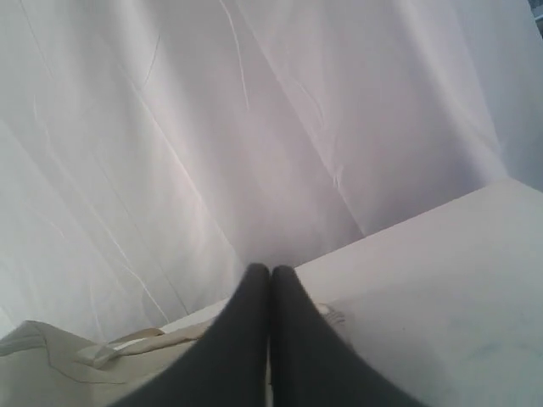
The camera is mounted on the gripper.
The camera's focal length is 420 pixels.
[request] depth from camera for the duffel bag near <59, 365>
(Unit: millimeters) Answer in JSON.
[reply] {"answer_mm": 530}
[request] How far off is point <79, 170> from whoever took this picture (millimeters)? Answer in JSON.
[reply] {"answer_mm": 837}
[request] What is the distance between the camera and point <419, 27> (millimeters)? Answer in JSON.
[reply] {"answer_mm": 715}
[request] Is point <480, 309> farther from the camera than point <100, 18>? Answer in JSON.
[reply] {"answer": false}
